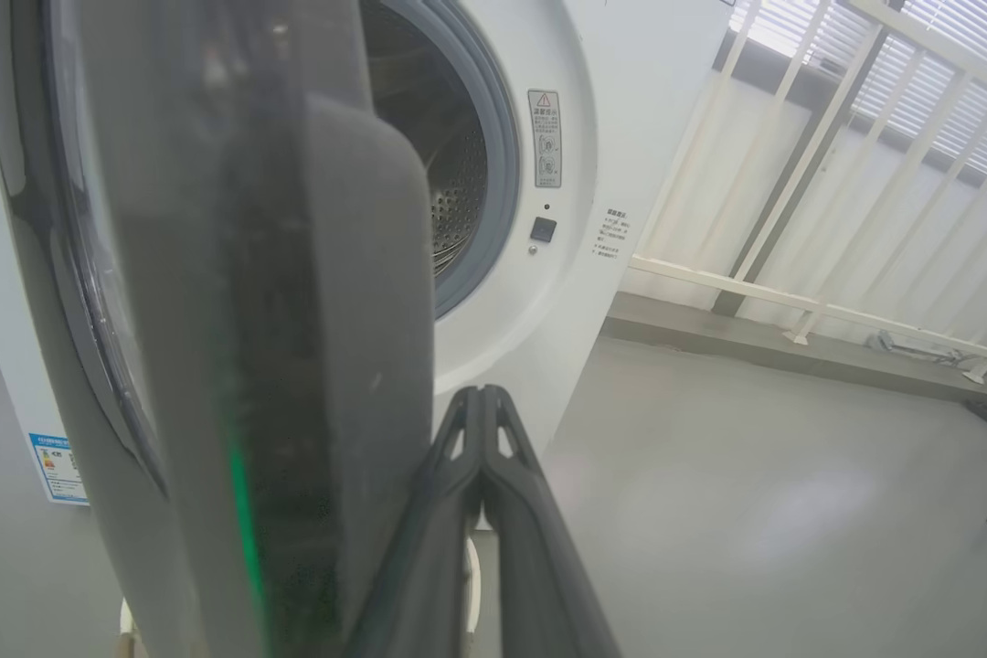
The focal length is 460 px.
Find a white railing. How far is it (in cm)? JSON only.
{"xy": [933, 44], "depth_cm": 105.0}
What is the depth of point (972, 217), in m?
1.315
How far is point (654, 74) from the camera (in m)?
0.366
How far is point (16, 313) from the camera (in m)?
0.388
